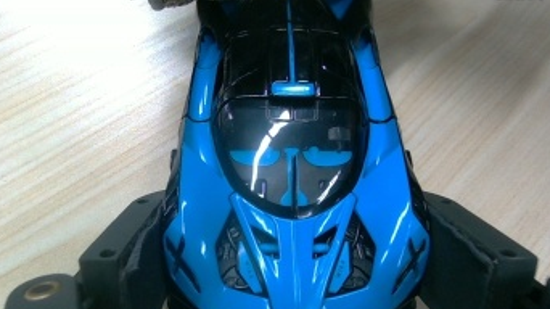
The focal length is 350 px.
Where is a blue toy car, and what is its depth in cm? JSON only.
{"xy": [295, 221], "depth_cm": 7.9}
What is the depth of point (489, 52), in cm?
15.5
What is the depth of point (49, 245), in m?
0.107
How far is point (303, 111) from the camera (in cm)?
8.6
